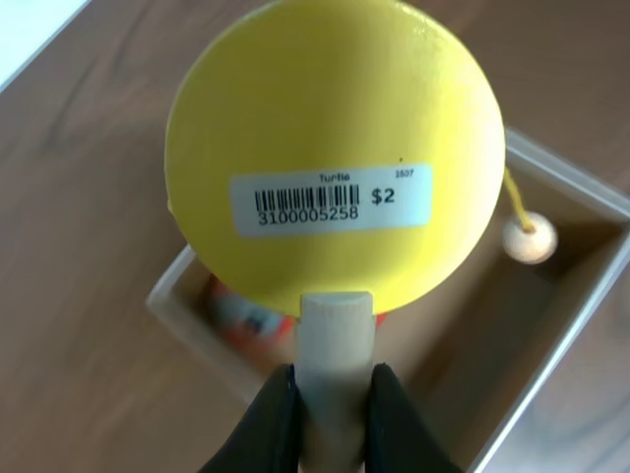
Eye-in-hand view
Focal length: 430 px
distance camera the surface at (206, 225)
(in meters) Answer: 0.072
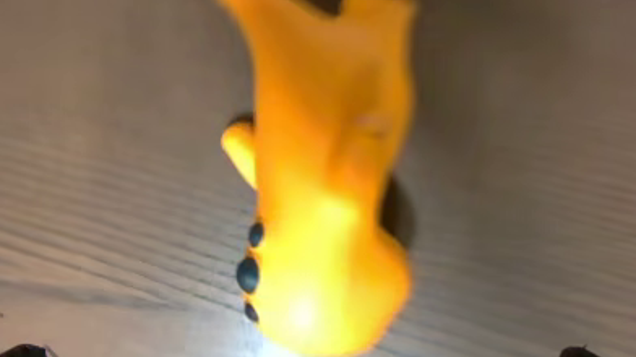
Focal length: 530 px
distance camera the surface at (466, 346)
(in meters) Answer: 0.248
